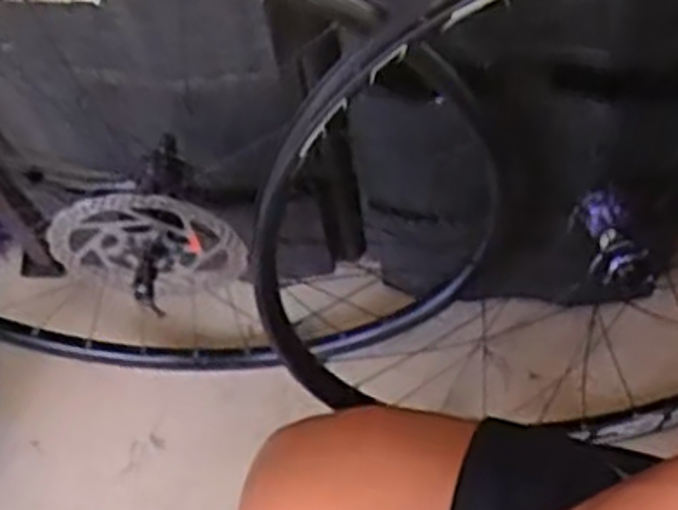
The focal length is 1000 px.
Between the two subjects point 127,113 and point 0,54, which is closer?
point 0,54

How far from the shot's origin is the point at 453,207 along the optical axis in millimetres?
869

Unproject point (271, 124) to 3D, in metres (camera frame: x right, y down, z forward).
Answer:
(-0.057, -0.114, 0.869)

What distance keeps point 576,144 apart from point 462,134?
9.8 cm

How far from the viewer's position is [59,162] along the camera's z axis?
3.188 feet

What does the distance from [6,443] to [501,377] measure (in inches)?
20.67

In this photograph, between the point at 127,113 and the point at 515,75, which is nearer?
the point at 515,75

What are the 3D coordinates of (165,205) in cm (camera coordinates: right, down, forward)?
(-13.2, -4.0, 79.2)

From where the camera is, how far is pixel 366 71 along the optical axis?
654 millimetres

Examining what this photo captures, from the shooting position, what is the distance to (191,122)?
87.9 cm

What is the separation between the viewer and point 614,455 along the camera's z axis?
51.8 cm

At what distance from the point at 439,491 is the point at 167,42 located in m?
0.397

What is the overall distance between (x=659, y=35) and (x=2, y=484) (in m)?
0.783

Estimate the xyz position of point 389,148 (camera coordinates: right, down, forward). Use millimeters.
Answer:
(43, -90, 836)

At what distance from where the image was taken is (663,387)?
42.72 inches

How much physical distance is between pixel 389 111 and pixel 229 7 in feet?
0.495

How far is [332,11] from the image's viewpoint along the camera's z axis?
0.656 metres

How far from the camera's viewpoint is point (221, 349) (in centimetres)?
112.9

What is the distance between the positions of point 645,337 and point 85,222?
1.920 feet

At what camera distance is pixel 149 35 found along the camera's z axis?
2.373 ft

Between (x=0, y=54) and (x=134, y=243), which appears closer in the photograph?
(x=0, y=54)
